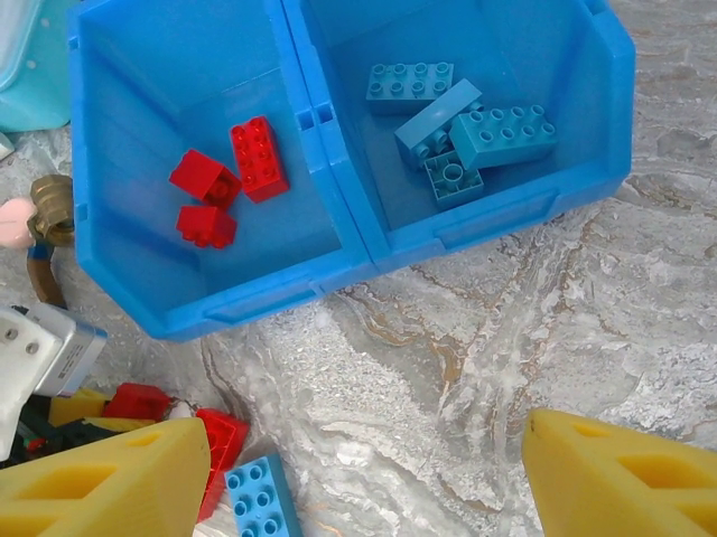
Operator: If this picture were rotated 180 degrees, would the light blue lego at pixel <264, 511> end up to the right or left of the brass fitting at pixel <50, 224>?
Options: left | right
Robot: left
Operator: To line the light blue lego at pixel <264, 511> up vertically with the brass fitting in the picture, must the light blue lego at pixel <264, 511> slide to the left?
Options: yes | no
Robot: yes
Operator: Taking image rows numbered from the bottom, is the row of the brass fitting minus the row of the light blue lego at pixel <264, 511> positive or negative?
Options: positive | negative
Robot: positive
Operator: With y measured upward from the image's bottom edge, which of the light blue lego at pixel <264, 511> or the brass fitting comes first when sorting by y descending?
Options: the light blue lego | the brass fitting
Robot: the brass fitting
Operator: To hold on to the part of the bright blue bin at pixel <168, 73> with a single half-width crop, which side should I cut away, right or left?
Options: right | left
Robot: right
